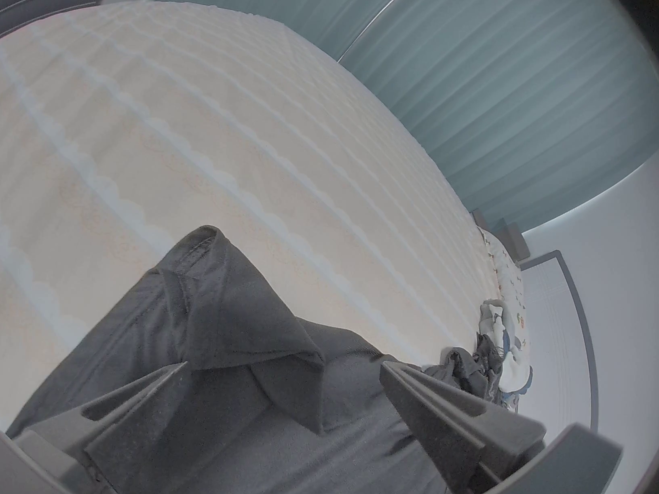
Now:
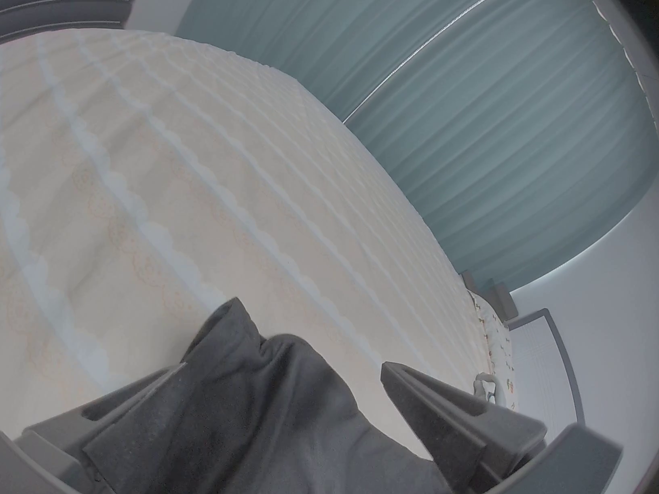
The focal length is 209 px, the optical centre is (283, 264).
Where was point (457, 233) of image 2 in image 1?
[464, 170]
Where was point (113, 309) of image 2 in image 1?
[125, 161]
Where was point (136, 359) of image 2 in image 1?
[139, 189]
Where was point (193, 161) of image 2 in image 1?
[184, 81]
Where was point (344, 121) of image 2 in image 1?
[340, 58]
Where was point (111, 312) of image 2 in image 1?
[124, 163]
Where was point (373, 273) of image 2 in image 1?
[356, 170]
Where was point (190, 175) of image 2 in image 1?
[182, 88]
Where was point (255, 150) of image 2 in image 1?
[237, 73]
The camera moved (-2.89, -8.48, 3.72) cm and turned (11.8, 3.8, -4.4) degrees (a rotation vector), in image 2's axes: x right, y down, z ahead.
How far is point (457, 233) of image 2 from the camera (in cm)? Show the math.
Same point in image 1: (464, 170)
Lens distortion: too large to triangulate
Depth ~ 112.5 cm
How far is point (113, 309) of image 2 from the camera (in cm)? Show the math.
Same point in image 1: (125, 161)
Lens distortion: too large to triangulate
Depth ~ 9.4 cm
